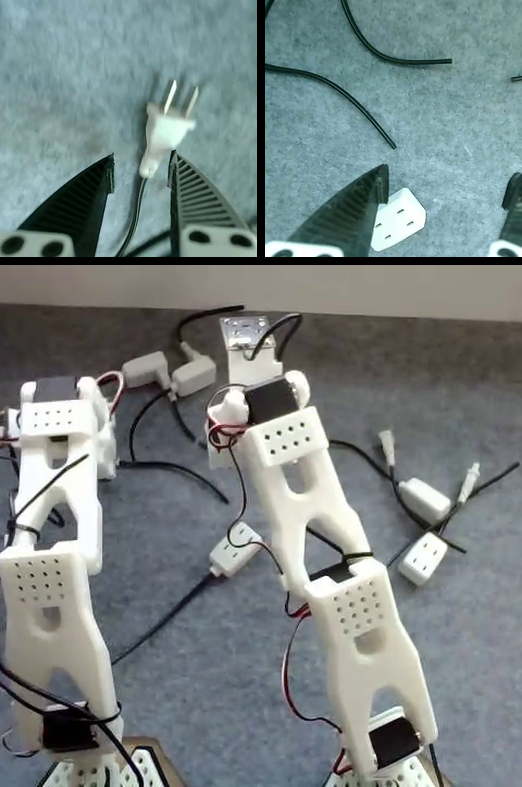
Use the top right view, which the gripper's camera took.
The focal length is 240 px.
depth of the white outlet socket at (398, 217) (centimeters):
18
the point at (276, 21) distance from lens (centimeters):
20
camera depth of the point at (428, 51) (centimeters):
18
